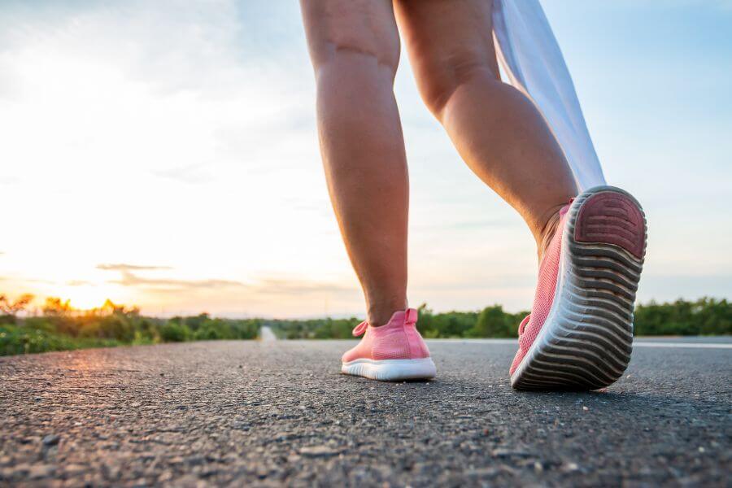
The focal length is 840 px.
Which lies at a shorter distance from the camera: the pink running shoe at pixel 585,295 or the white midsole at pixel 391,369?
the pink running shoe
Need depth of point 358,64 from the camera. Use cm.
approximately 99.9 centimeters
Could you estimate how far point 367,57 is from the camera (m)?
approximately 1.003 meters
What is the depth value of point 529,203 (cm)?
approximately 96.3 centimeters
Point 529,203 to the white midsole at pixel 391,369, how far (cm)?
approximately 25.9 centimeters
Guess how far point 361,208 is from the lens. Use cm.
approximately 97.7 centimeters
